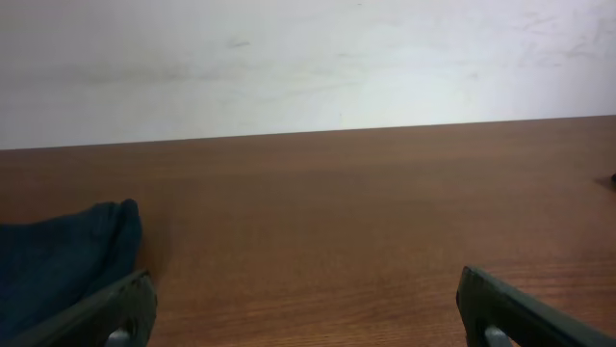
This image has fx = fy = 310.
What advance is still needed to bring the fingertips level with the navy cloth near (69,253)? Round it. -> Roughly 6 inches ahead of the tips.
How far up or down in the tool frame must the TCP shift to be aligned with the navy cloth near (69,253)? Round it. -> You'd move 5 inches down.
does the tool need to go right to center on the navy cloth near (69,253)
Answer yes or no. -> no
